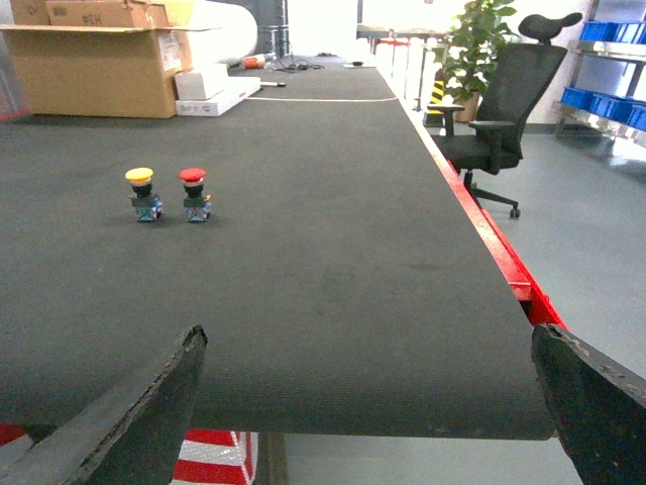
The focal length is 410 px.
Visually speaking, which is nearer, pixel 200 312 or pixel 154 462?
pixel 154 462

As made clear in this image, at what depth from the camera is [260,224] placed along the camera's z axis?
637 mm

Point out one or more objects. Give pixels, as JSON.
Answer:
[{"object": "office chair", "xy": [499, 112]}]

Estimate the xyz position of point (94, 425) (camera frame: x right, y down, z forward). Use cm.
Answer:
(-3.9, 2.9, 6.7)

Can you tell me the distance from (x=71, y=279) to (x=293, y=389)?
32.6 cm

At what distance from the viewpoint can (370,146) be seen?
3.330 ft

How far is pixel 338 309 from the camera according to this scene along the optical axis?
1.508 ft

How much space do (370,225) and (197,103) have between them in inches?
34.40

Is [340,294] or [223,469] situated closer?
[340,294]

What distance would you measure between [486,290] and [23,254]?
2.010ft

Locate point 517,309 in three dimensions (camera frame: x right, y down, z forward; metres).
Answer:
(0.215, 0.067, 0.463)

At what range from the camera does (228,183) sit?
792 mm

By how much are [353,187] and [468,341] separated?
1.433 ft

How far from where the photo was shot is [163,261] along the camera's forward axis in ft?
1.77

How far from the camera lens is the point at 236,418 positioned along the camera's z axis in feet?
1.24

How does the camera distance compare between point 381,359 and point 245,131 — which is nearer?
point 381,359

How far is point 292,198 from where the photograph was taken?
2.404ft

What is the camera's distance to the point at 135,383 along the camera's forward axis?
0.08 m
